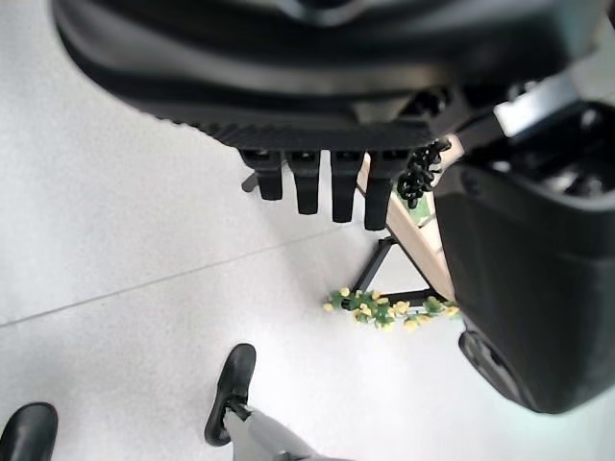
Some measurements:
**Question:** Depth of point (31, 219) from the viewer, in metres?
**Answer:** 0.496

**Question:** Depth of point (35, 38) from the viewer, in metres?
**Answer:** 0.547

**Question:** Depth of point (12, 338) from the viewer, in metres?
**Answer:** 0.454

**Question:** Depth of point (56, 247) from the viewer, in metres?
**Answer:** 0.509

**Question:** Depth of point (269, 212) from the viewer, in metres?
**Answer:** 0.773

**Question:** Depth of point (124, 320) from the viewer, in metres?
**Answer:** 0.544

